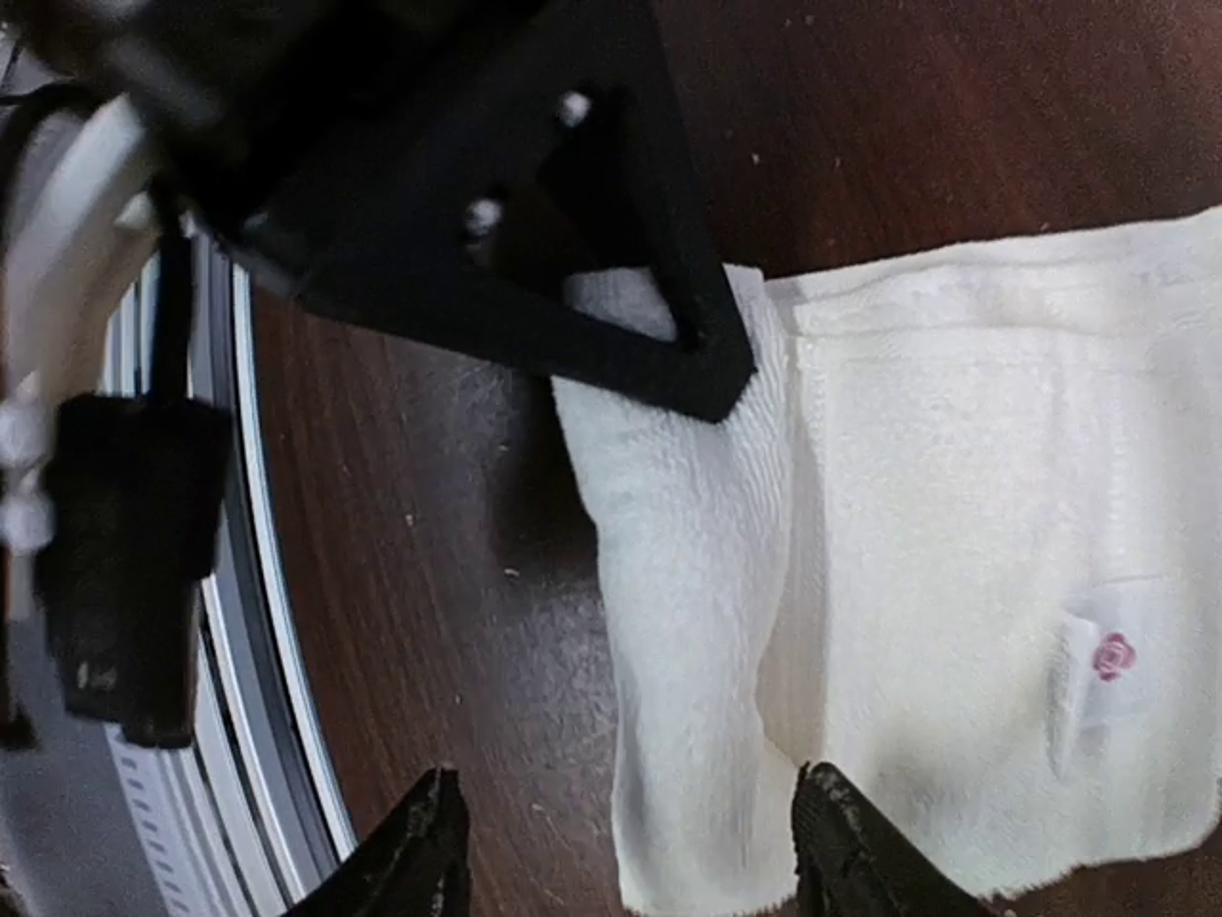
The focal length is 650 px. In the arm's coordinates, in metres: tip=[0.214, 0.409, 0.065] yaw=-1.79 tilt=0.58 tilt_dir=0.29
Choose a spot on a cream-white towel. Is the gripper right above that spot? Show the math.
Cream-white towel: pixel (965, 457)
Where the gripper would land: (648, 778)
Gap right in the picture: about 0.059 m
Gap up in the picture: about 0.055 m
Picture right, in the arm's axes = (cos(yaw), sin(yaw)) = (cos(-1.79), sin(-1.79)) = (-0.217, -0.976)
Picture up, in the arm's axes = (-sin(yaw), cos(yaw)) = (0.976, -0.217)
Move = gap right * picture right + gap up * picture up = 0.059 * (-0.217, -0.976) + 0.055 * (0.976, -0.217) = (0.041, -0.070) m
New position = tip + move = (0.214, 0.409) + (0.041, -0.070) = (0.255, 0.339) m
Distance to move = sqrt(0.041^2 + (-0.070)^2) = 0.081 m
Lined up (within 0.02 m)? 0.081 >= 0.02, so no
